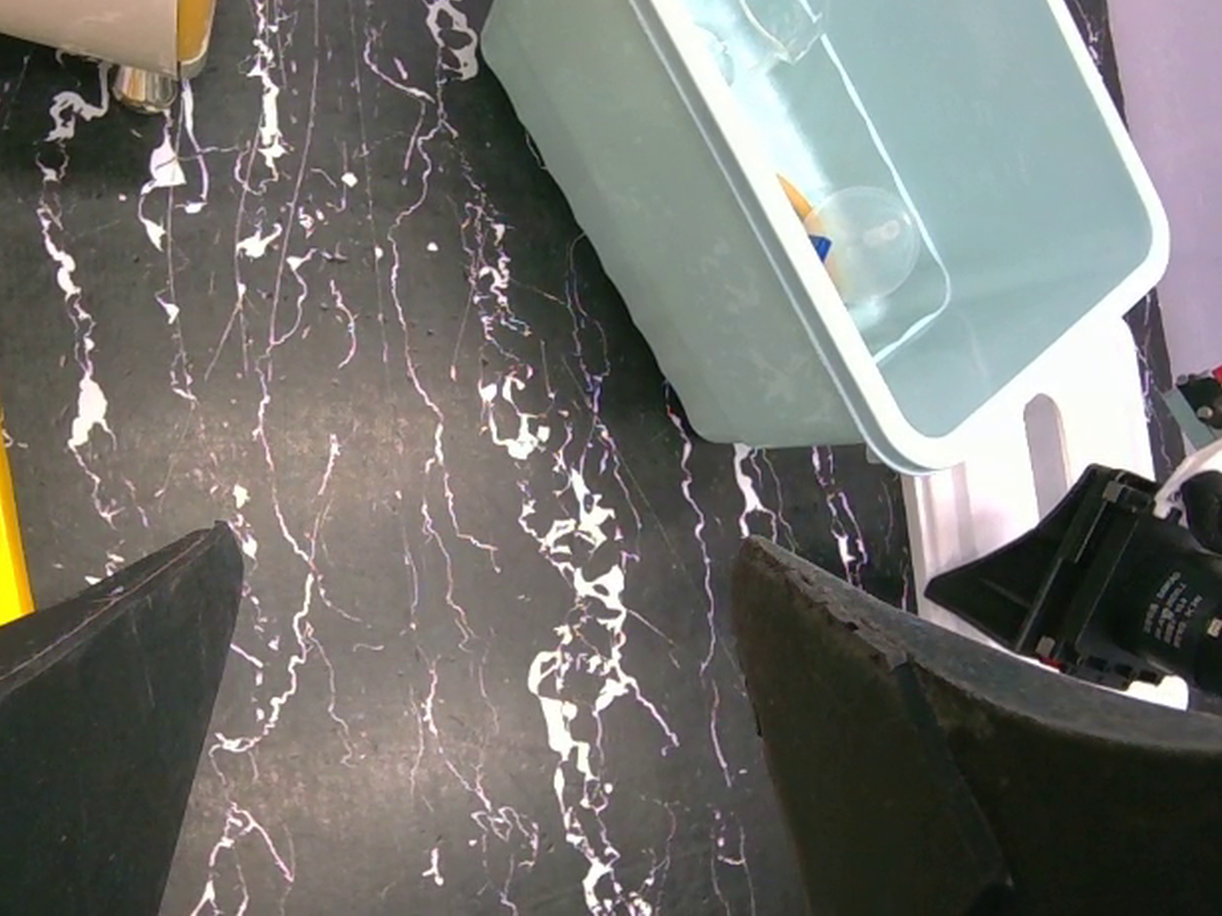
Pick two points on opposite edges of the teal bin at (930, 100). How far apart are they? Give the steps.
Actual span ≈ 26.8 cm
Opposite edges: (577, 217), (1163, 217)
Span in pixels = 1163 - 577 = 586 px
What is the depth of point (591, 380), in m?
0.43
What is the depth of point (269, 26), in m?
0.39
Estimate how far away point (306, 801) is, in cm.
36.0
